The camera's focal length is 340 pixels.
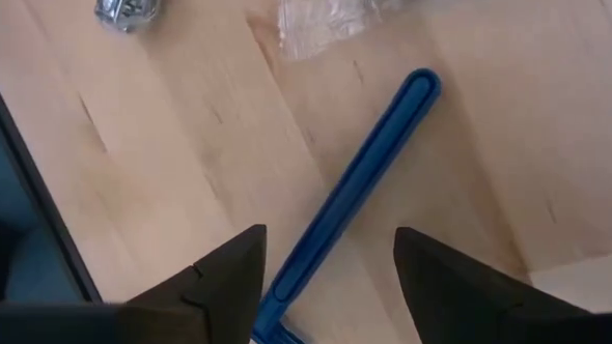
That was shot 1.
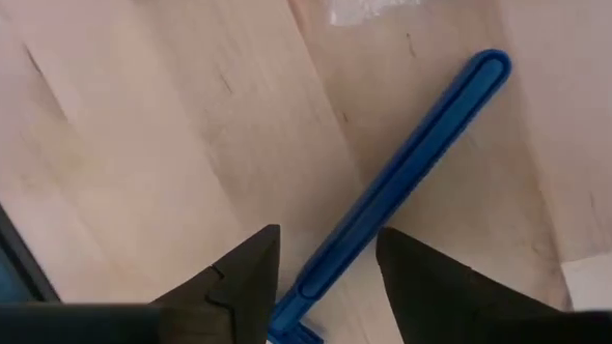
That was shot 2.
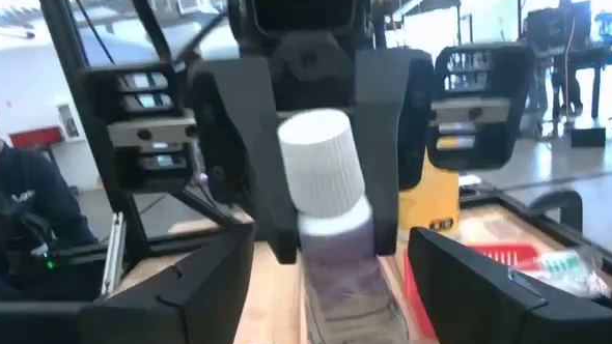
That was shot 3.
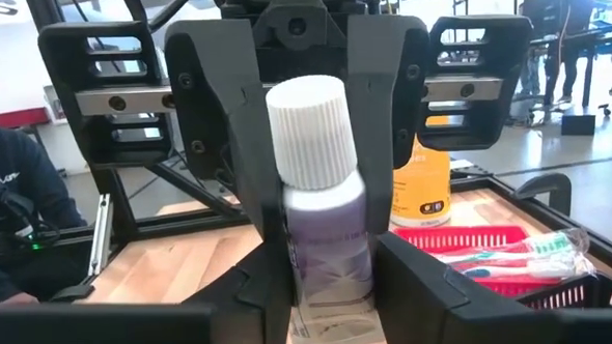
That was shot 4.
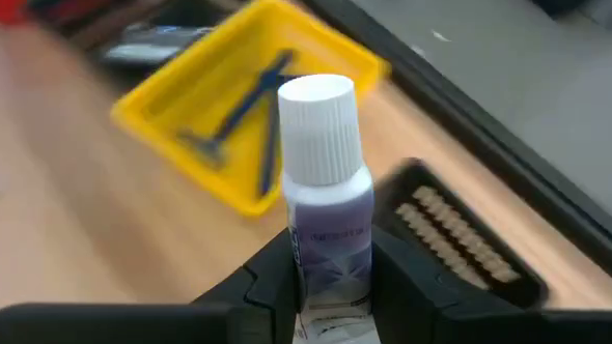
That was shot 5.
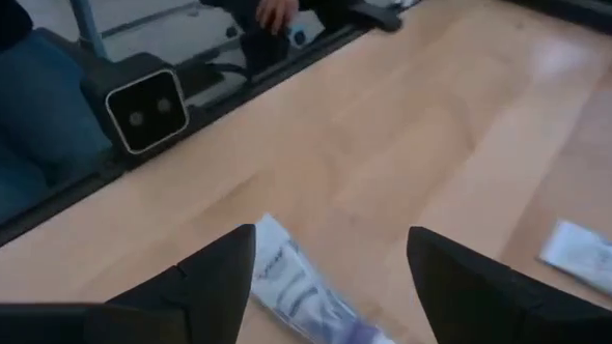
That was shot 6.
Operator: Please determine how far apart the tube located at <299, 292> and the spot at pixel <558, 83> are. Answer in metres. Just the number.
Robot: 0.301
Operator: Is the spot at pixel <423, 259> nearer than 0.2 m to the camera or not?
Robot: yes
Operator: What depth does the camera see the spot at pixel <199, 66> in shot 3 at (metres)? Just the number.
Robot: 0.122
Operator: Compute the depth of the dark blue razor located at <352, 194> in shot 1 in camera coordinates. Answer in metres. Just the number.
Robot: 0.102
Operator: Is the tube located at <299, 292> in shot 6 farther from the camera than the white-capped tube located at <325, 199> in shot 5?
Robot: yes
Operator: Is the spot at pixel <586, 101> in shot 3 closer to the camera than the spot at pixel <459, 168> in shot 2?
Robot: no
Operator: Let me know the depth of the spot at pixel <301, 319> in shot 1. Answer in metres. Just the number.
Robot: 0.130
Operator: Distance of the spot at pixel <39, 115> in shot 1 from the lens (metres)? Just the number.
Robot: 0.172
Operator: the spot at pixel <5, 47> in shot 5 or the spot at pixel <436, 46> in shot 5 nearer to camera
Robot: spot at pixel <5, 47> in shot 5
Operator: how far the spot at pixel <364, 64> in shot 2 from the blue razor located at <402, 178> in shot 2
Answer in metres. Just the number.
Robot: 0.032
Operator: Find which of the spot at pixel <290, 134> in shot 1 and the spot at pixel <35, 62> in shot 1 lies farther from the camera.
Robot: spot at pixel <35, 62> in shot 1
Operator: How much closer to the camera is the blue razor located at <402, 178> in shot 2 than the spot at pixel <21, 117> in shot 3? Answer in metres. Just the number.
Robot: 3.695
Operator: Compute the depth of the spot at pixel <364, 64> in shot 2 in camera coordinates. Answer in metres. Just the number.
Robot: 0.089
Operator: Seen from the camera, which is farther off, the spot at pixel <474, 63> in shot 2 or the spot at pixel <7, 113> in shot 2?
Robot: spot at pixel <7, 113> in shot 2
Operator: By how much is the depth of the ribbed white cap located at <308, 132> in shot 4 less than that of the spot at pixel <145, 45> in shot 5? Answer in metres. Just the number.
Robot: 0.220
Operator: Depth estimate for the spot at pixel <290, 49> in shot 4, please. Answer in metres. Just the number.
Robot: 0.139
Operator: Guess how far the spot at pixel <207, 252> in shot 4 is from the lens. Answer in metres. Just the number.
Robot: 0.584
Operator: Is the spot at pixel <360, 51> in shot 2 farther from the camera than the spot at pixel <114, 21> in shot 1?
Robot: no
